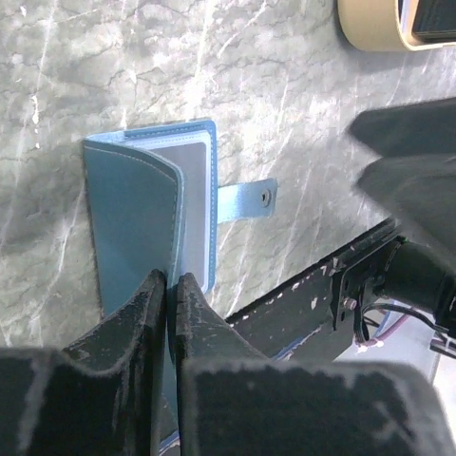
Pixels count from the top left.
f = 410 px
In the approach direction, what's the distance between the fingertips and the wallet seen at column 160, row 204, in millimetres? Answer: 20 millimetres
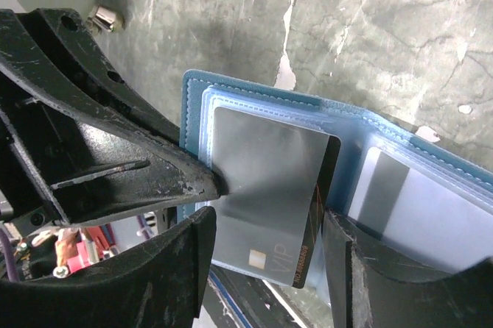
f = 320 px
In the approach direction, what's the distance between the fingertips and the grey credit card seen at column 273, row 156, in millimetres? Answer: 6 millimetres
